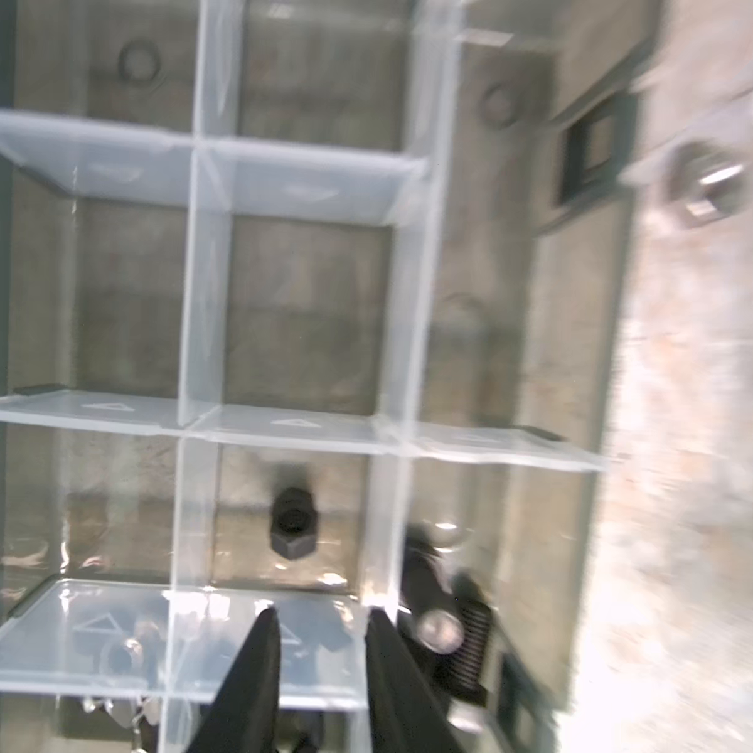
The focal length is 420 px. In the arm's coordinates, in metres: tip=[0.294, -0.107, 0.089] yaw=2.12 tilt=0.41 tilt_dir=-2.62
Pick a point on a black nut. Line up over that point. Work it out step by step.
Black nut: at (294, 516)
Spot straight below the gripper: (316, 520)
Error right in the image ≈ -0.009 m
Error up in the image ≈ -0.001 m
Image right, in the arm's axes = (cos(yaw), sin(yaw)) = (cos(2.12), sin(2.12)) = (-0.522, 0.853)
Image up, in the arm's axes = (-sin(yaw), cos(yaw)) = (-0.853, -0.522)
Move = error right × image right + error up × image up = -0.009 × (-0.522, 0.853) + (-0.001) × (-0.853, -0.522) = (0.006, -0.007) m
Target = tip + move = (0.294, -0.107) + (0.006, -0.007) = (0.300, -0.114) m
Length of the move = √(0.006² + (-0.007)²) = 0.009 m
Lined up before the move (within 0.02 m)? 0.009 < 0.02, so yes
